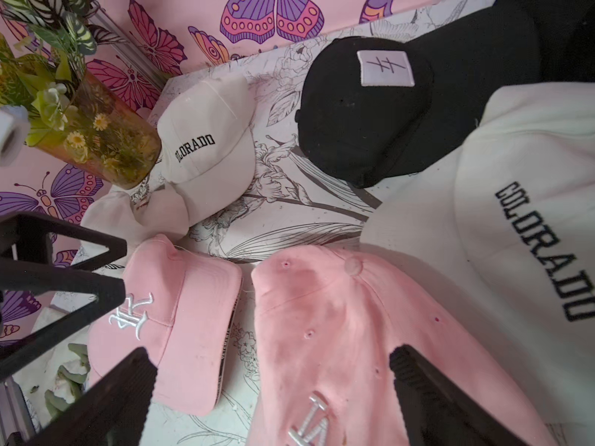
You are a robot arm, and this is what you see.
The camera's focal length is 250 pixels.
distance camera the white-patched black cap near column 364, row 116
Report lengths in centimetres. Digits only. 24.0
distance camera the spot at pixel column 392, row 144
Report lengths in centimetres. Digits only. 24.6
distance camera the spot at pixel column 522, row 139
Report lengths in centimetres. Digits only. 19.7
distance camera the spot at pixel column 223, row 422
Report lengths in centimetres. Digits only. 24.9
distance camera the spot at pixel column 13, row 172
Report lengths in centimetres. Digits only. 46.0
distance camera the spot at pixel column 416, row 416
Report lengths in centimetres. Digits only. 8.8
